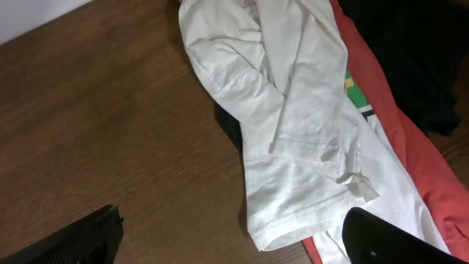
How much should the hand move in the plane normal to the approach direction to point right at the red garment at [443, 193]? In the gripper's frame, pointing the fingers straight at the red garment at [443, 193] calls for a shift of 9.3 inches to the right and 4.0 inches down.
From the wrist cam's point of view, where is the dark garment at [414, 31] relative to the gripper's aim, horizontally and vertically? Shift it 9.1 inches to the right and 2.4 inches up.
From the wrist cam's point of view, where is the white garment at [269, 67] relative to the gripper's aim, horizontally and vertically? Shift it 1.6 inches to the right and 1.0 inches up.
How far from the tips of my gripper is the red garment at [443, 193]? The red garment at [443, 193] is 11.5 inches away.
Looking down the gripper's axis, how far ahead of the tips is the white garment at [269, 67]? It's 8.1 inches.
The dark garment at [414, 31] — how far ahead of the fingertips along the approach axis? It's 10.2 inches.
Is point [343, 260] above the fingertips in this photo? No.
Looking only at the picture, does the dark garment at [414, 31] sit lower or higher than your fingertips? In the picture, the dark garment at [414, 31] appears higher than the fingertips.
